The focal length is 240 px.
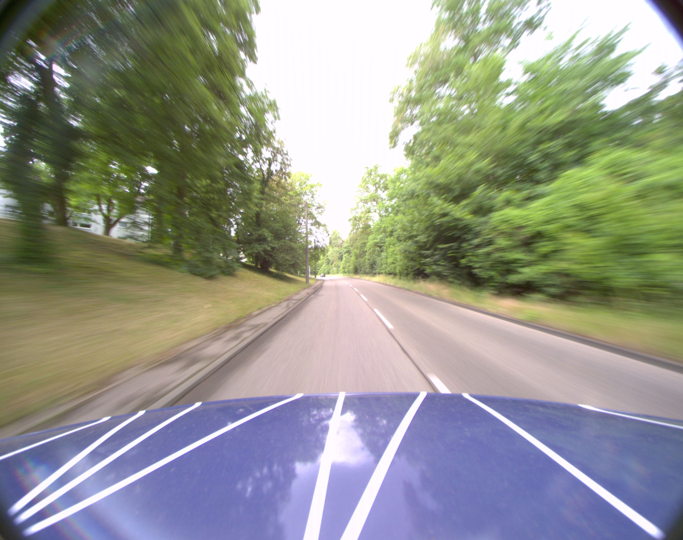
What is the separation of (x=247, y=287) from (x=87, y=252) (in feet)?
20.5

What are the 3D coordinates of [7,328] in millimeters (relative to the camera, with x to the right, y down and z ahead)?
(-5408, 891, 3870)

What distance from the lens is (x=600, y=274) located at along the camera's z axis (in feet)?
18.3

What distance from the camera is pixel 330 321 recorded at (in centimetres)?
806

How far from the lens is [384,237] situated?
32868 mm

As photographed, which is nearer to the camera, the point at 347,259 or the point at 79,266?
the point at 79,266

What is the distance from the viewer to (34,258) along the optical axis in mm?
5560

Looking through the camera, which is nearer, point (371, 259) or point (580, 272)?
point (580, 272)

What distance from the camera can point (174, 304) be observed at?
7324 mm

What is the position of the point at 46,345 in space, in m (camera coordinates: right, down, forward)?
(-4.77, 1.17, 3.86)

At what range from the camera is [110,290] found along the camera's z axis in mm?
6505

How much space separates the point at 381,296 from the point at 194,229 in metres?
10.4

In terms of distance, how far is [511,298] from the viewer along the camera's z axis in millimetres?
10044

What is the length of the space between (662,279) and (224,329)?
996 centimetres

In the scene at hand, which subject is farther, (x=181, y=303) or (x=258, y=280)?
(x=258, y=280)

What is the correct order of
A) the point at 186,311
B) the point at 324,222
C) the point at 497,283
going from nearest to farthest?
the point at 186,311 < the point at 497,283 < the point at 324,222

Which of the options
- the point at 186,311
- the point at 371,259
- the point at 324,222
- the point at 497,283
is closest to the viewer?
the point at 186,311

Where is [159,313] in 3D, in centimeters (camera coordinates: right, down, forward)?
(-484, 107, 631)

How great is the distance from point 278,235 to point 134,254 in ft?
42.4

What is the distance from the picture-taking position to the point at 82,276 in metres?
6.64

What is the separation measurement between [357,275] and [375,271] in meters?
17.8

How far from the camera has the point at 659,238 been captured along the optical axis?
523 centimetres

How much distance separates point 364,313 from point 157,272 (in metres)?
8.11
